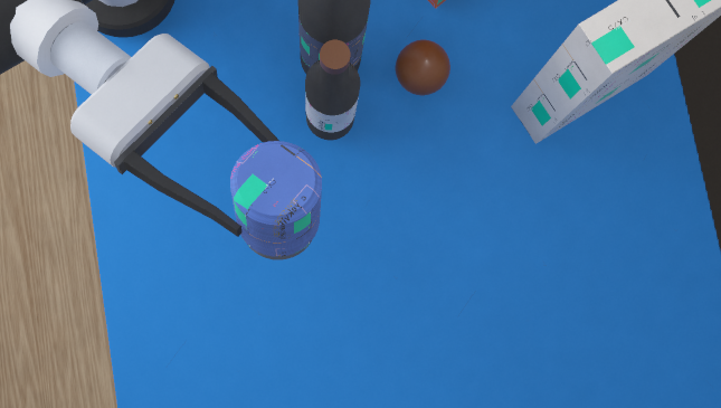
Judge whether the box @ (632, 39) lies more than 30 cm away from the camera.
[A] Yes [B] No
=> A
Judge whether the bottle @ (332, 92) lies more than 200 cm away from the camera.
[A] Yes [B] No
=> B
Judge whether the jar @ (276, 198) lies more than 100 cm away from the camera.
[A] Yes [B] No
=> B
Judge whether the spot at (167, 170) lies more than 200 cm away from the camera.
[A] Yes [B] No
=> B
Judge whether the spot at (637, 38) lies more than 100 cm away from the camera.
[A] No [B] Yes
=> A
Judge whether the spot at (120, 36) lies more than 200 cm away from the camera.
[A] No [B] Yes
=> A
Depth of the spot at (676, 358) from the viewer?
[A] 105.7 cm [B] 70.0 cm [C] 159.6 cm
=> A
